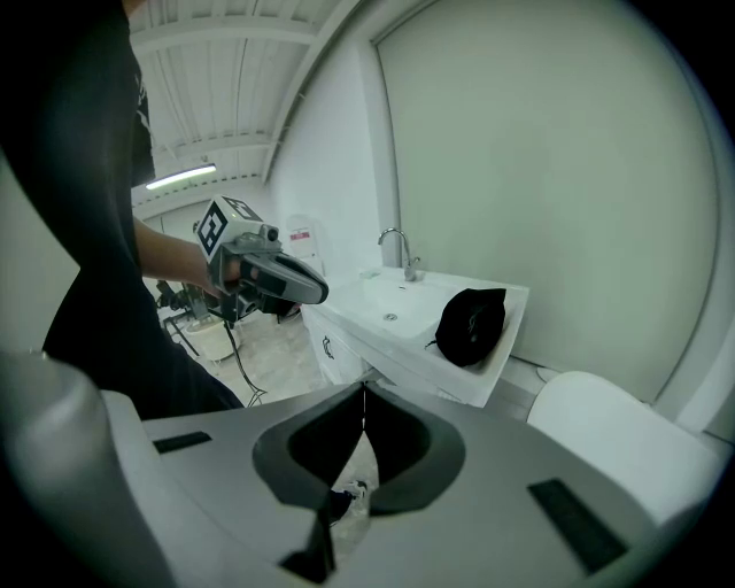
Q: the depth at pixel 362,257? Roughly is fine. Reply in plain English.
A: Pixel 362,257 has a depth from the camera of 120 cm.
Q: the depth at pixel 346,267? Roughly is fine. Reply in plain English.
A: Pixel 346,267 appears at a camera distance of 142 cm.
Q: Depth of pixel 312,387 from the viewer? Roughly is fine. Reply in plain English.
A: The distance between the lens and pixel 312,387 is 118 cm.
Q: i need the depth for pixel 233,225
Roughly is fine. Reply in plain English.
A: Pixel 233,225 appears at a camera distance of 15 cm.
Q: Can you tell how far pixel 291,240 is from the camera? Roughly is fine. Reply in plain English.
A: Pixel 291,240 lies at roughly 163 cm from the camera.
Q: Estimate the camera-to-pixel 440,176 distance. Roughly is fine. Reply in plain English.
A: The range from the camera to pixel 440,176 is 73 cm.
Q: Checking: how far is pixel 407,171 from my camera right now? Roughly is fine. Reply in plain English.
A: Pixel 407,171 appears at a camera distance of 87 cm.
